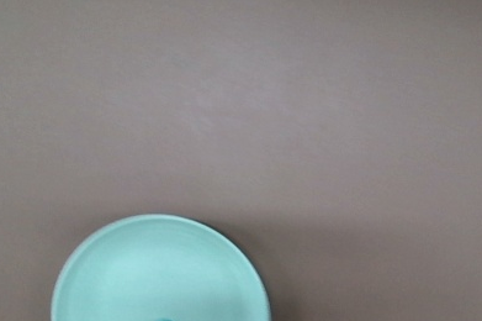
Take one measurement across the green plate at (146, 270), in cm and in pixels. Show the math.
Actual span ≈ 19.7 cm
Edges: (52, 320), (269, 320)
Apparent span = 269 - 52 = 217 px
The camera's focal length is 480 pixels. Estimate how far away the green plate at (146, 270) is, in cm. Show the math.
Depth = focal length * actual span / apparent span = 480 * 19.7 / 217 = 43.6 cm
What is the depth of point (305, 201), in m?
0.44
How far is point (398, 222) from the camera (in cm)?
44.5
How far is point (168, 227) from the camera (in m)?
0.43
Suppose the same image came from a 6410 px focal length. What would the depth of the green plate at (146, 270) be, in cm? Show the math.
Depth = focal length * actual span / apparent span = 6410 * 19.7 / 217 = 581.9 cm
